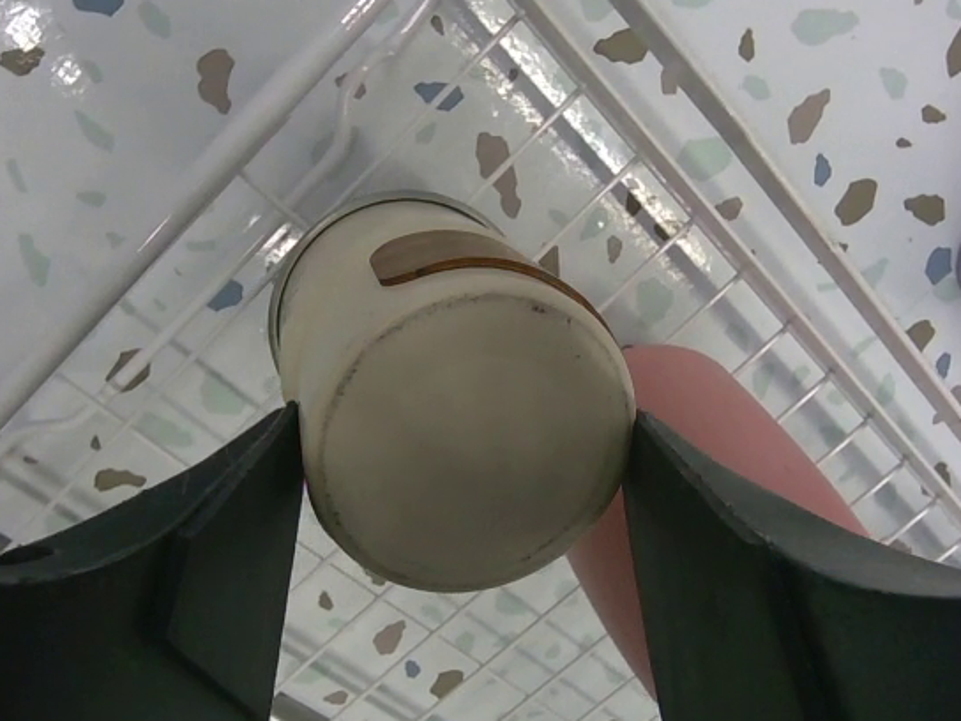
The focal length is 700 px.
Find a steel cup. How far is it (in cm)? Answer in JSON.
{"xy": [458, 442], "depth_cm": 12.8}
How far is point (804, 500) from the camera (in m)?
0.153
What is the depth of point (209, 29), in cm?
21.7
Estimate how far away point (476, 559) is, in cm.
13.7
